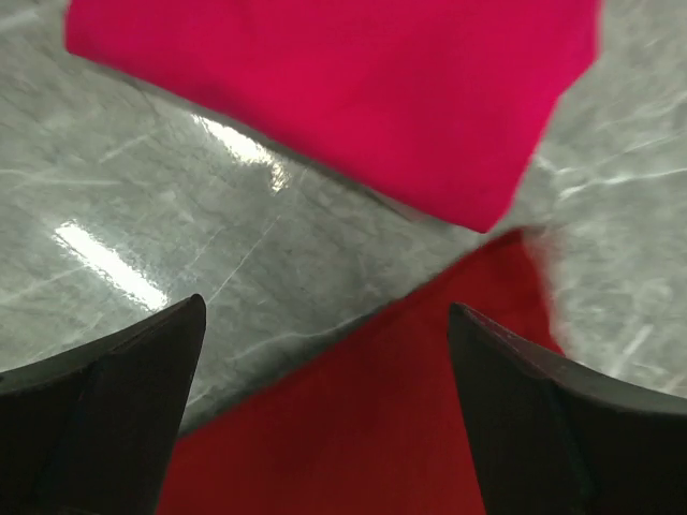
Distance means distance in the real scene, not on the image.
> For the log: distance between point column 280, row 208 and point column 488, row 412? A rough figure will do. Tell me briefly.
Looks like 18 centimetres.
> Which is more close to camera, point column 394, row 98 or point column 274, row 461? Answer in a sentence.
Point column 394, row 98 is in front.
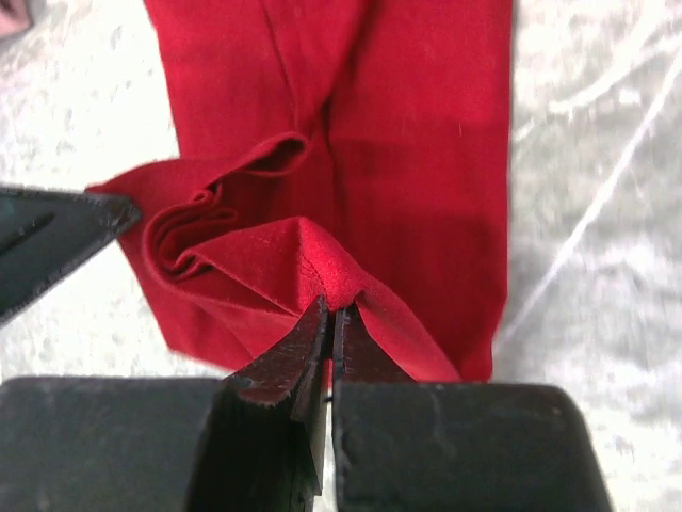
> For the log: distance between point column 22, row 108 and point column 591, row 193? A rough figure will do. Tell me briefly.
Looks like 48 centimetres.
> Which is more close to camera, point column 591, row 193 or point column 22, row 108? Answer in a sentence.
Point column 591, row 193 is in front.
